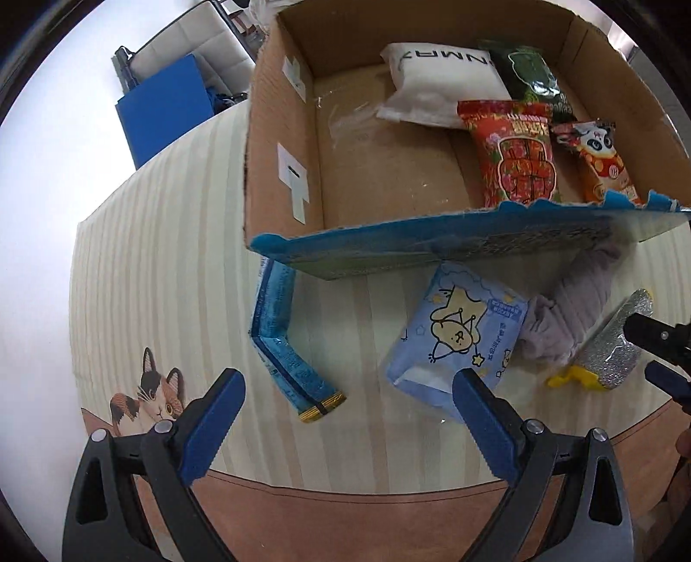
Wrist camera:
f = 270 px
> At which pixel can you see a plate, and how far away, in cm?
I can't find the plate in this picture.
> Where in the image do you see a cardboard box, and how far from the camera (in cm)?
(281, 143), 14 centimeters
